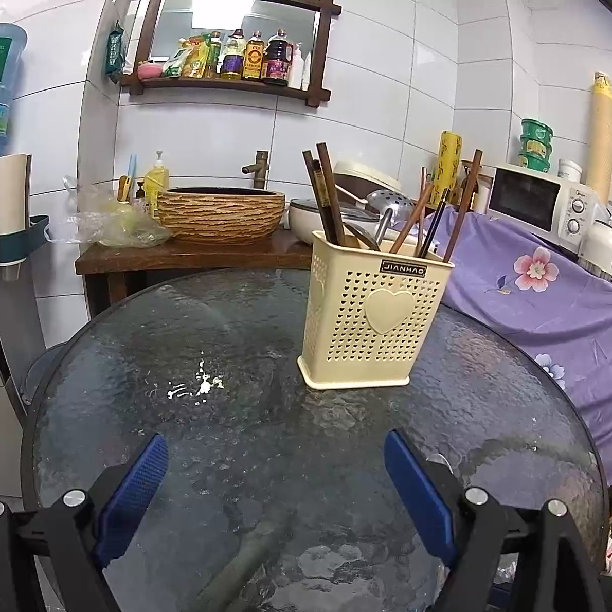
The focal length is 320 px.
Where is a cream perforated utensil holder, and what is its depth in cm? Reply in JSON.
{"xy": [374, 319], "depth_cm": 30.3}
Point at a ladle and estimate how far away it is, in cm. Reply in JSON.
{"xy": [384, 206], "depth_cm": 32.0}
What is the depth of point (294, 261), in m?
0.818
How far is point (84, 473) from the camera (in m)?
0.208
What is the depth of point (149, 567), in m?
0.158
